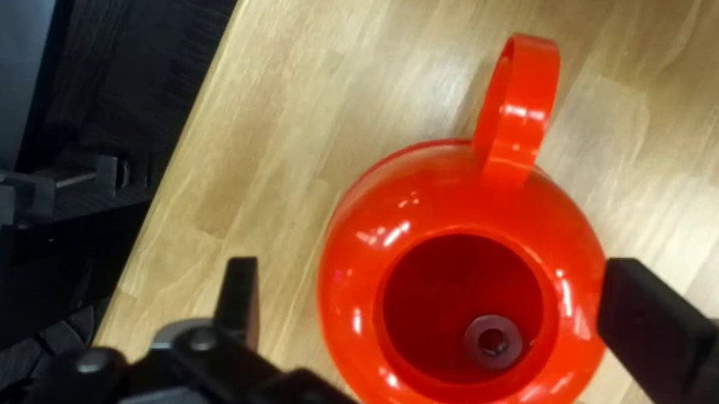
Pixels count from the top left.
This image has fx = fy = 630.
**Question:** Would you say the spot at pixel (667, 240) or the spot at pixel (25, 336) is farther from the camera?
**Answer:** the spot at pixel (25, 336)

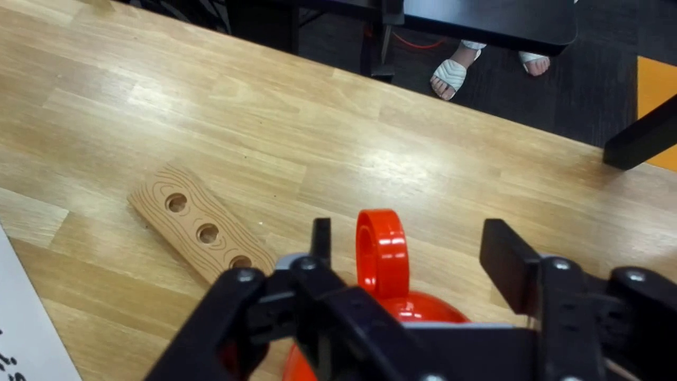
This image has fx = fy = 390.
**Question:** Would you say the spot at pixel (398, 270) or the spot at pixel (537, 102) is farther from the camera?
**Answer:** the spot at pixel (537, 102)

